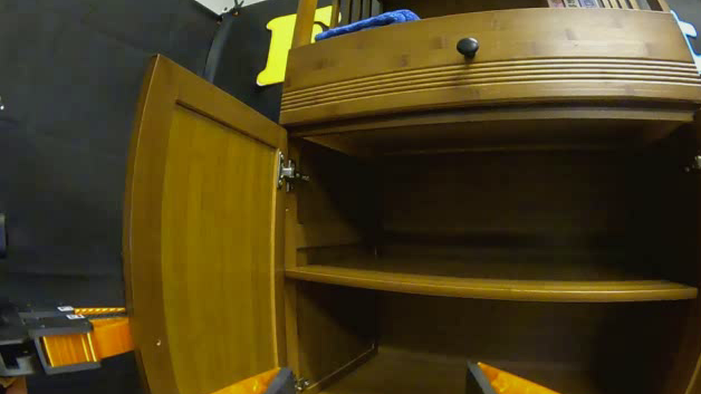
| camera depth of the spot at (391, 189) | 32 inches |
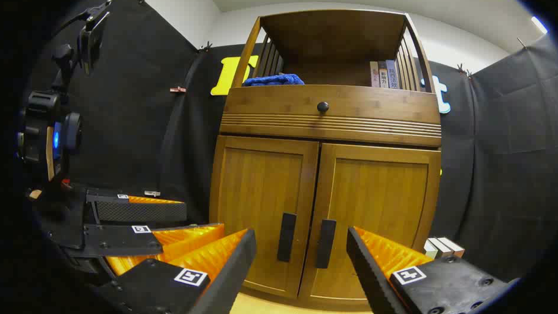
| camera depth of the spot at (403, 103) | 14 inches |
